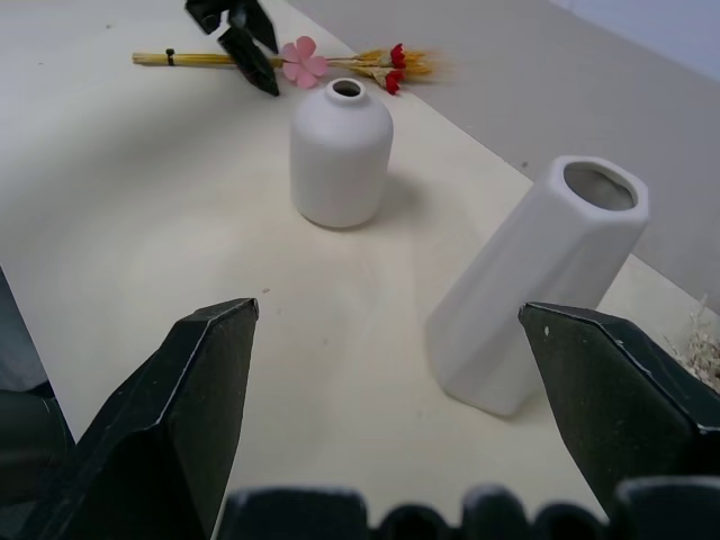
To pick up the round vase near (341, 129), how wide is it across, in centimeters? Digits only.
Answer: 6.9
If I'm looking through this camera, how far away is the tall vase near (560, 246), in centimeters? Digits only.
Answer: 18.6
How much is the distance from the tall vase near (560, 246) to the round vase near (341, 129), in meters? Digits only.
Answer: 0.158
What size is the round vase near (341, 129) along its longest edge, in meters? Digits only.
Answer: 0.103
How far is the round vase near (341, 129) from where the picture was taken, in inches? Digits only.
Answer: 11.2
